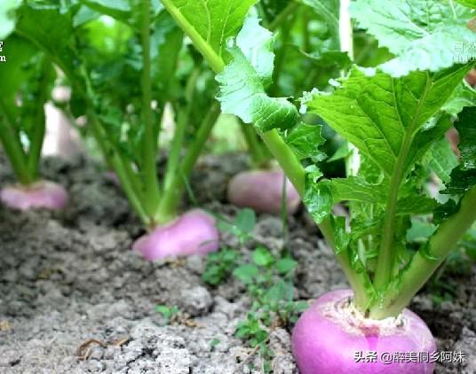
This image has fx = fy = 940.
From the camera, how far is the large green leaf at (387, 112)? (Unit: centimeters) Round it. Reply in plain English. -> Looking through the camera, the large green leaf at (387, 112) is about 54 centimeters away.
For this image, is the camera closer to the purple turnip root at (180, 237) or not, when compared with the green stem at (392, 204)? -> No
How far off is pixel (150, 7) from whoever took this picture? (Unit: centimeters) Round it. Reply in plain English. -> Along the camera's viewing axis, pixel (150, 7) is 74 centimeters out.
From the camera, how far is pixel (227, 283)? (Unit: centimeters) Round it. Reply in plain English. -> The range from the camera to pixel (227, 283) is 72 centimeters.
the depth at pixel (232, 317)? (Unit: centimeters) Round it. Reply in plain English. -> In camera coordinates, pixel (232, 317) has a depth of 66 centimeters.
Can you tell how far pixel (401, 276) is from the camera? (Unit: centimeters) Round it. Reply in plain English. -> The photo places pixel (401, 276) at a depth of 58 centimeters.
